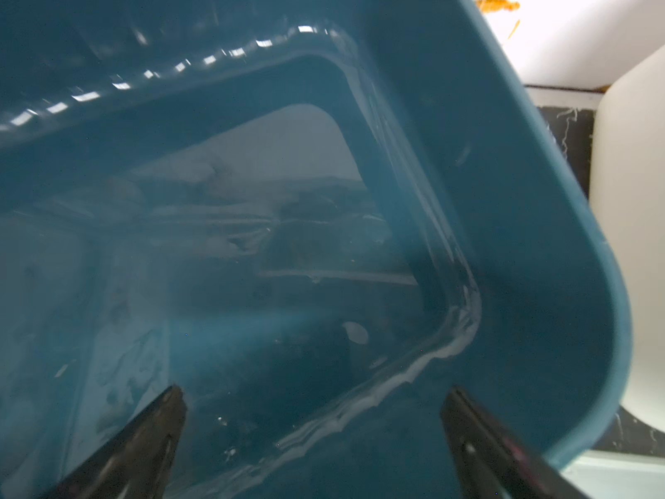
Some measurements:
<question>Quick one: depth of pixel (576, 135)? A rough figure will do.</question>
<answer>22 cm</answer>
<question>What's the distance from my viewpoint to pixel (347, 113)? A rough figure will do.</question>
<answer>18 cm</answer>
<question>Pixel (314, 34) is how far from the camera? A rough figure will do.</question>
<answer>17 cm</answer>
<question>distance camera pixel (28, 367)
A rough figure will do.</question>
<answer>13 cm</answer>
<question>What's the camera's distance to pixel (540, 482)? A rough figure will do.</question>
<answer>6 cm</answer>
